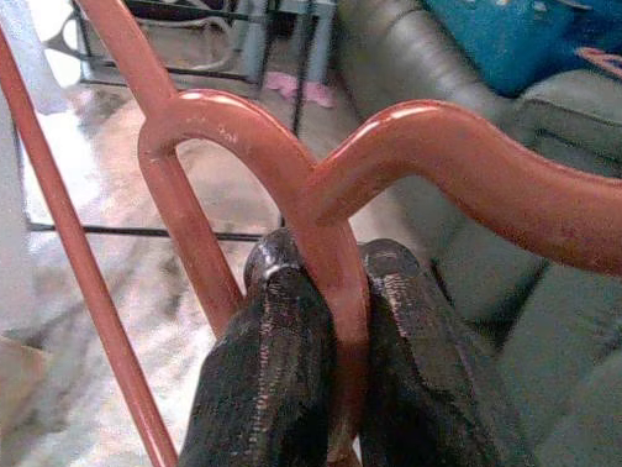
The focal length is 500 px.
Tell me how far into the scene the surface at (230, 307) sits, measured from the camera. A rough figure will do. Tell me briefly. The surface at (230, 307) sits about 9 centimetres away.
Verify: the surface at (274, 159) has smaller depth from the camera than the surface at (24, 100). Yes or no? Yes.
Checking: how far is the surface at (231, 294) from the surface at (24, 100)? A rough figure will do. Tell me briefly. About 13 centimetres apart.
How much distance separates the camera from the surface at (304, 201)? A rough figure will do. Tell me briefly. 7 centimetres or so.
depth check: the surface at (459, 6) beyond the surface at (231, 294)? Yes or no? Yes.
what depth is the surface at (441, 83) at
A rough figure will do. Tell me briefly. 104 centimetres or so.
